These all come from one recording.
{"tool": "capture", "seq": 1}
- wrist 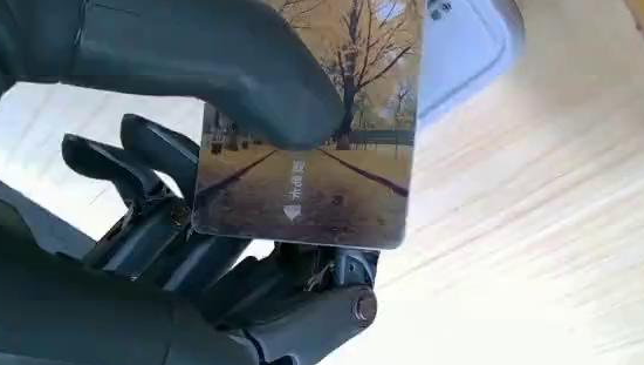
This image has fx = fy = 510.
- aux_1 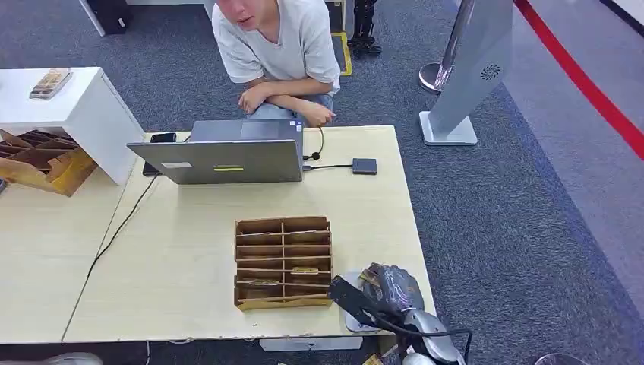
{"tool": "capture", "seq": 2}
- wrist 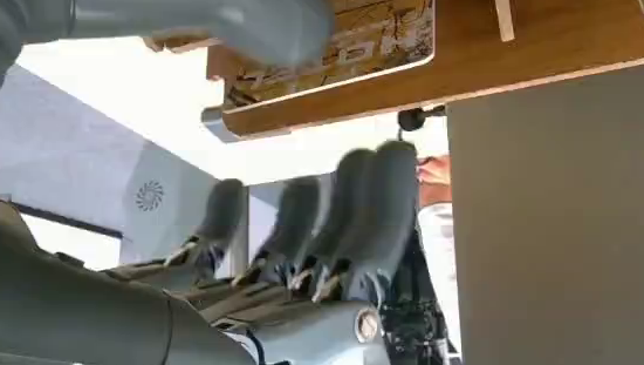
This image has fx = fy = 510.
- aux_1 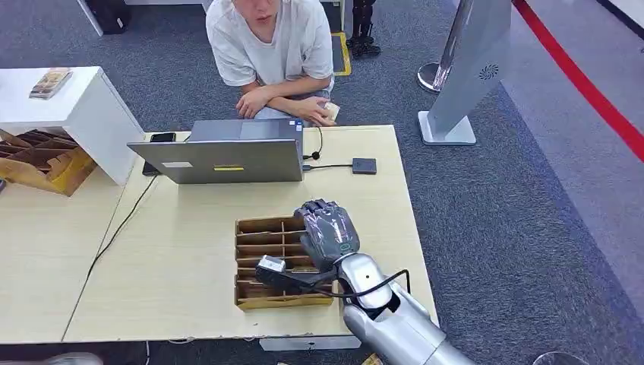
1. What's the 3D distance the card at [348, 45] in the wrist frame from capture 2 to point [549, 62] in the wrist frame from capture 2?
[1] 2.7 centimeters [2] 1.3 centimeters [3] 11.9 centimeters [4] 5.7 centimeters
[4]
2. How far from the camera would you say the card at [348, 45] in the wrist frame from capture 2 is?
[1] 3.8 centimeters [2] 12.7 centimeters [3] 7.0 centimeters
[2]
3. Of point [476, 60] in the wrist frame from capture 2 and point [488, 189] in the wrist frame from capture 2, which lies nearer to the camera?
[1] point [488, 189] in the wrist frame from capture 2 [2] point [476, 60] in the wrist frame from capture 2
[2]
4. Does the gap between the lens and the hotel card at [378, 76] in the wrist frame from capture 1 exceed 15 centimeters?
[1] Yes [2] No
[2]
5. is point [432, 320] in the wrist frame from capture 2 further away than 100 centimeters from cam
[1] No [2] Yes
[2]
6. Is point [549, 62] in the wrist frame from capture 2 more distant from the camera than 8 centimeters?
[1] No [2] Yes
[2]
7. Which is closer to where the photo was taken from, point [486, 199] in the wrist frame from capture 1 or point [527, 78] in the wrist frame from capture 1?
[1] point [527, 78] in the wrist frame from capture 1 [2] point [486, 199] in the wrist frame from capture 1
[1]
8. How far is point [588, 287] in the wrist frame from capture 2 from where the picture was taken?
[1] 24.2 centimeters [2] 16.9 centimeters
[1]
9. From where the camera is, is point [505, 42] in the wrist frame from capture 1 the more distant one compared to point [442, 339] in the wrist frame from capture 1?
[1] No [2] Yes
[1]
